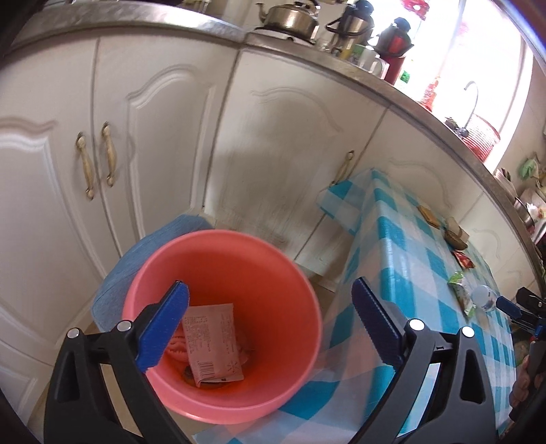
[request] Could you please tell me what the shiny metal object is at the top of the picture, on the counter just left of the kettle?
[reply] It is a metal cooking pot with a lid.
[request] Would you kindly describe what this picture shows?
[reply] The picture shows a kitchen seen from a low, tilted angle, with a round red bucket holding some discarded wrappers, white cabinets, a counter with cookware, a table covered by a blue-and-white checked cloth with small items on it, and black-and-blue gripper jaws in the foreground.
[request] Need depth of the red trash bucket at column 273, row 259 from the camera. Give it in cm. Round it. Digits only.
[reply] 27
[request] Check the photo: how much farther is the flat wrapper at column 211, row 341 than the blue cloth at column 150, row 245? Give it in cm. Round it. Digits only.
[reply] 5
